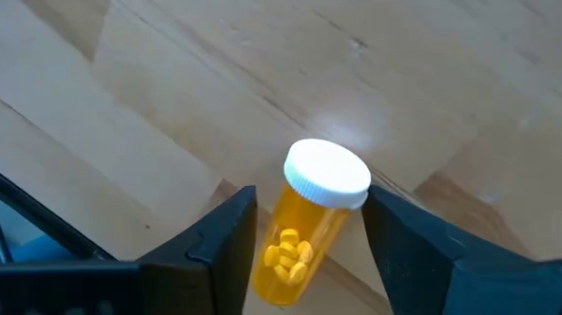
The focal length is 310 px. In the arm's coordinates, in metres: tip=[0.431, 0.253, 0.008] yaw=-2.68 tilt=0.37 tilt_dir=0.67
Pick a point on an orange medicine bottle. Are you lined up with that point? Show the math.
Orange medicine bottle: at (327, 174)
Going straight down, the gripper lands at: (315, 196)
Gap right in the image ≈ 0.006 m
Gap up in the image ≈ 0.017 m
Image right, in the arm's axes = (cos(yaw), sin(yaw)) = (cos(-2.68), sin(-2.68)) = (-0.895, -0.445)
Image up, in the arm's axes = (-sin(yaw), cos(yaw)) = (0.445, -0.895)
Move = gap right × image right + gap up × image up = 0.006 × (-0.895, -0.445) + 0.017 × (0.445, -0.895) = (0.002, -0.018) m
Goal = tip + move = (0.431, 0.253) + (0.002, -0.018) = (0.433, 0.235) m
Length of the move = √(0.002² + (-0.018)²) = 0.018 m
Lined up (within 0.02 m)? 0.018 < 0.02, so yes
